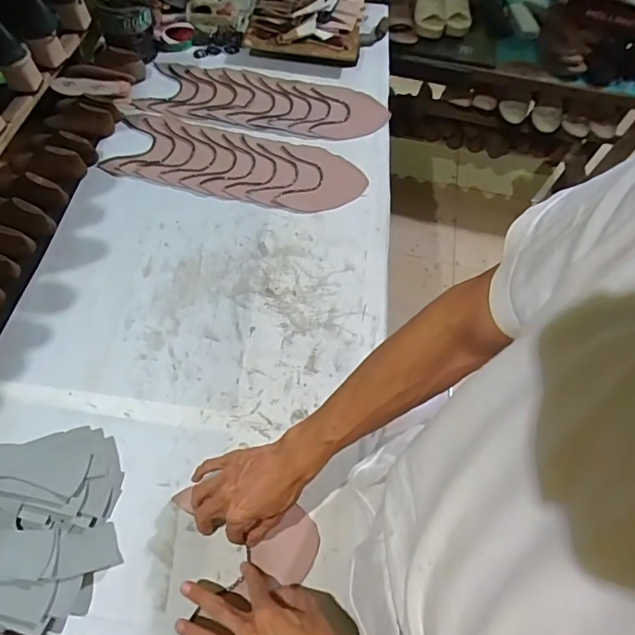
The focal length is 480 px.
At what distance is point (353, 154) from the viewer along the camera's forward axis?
94.7 centimetres

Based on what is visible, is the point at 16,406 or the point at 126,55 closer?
the point at 16,406

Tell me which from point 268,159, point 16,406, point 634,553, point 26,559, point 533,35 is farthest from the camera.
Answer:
point 533,35

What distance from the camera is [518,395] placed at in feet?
0.991

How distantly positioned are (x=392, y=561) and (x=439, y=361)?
0.173 metres

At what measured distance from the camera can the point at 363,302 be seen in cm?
78.3

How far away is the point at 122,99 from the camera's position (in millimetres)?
942

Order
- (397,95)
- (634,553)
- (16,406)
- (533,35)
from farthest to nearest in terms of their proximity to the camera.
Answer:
1. (397,95)
2. (533,35)
3. (16,406)
4. (634,553)

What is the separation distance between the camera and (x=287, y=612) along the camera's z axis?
501mm

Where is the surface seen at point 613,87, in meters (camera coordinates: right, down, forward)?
(0.869, -0.686, 1.416)

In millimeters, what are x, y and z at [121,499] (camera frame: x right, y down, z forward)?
(-252, 230, 615)

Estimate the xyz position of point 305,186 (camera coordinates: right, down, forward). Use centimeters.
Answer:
(-2.4, -25.1, 88.5)

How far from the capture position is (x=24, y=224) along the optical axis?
734 mm

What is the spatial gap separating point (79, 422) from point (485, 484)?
21.29 inches

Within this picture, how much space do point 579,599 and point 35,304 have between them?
2.458ft

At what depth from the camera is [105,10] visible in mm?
877

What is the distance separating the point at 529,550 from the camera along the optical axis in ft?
0.911

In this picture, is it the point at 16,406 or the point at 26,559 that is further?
the point at 16,406

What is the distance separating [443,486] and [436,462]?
0.75 inches

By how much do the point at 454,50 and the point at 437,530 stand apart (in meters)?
1.429

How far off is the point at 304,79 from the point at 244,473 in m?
0.855

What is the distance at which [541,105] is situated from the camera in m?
1.571

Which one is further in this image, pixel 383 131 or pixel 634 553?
pixel 383 131
